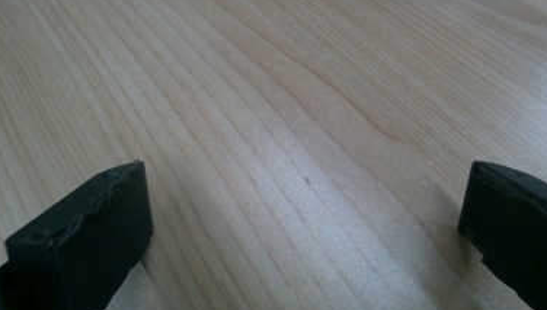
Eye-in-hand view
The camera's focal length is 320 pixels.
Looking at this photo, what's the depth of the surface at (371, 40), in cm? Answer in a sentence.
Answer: The surface at (371, 40) sits 12.8cm from the camera.
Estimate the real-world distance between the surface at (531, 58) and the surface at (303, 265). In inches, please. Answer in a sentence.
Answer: distance from the surface at (531, 58) to the surface at (303, 265) is roughly 4.8in
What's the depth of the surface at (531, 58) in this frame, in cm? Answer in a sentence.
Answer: Looking through the camera, the surface at (531, 58) is about 12.2cm away.
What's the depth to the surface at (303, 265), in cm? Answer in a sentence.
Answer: From the lens, the surface at (303, 265) is about 9.0cm away.
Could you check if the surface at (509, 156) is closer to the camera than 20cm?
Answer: yes
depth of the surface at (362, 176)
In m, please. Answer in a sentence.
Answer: The estimated depth of the surface at (362, 176) from the camera is 0.102m.
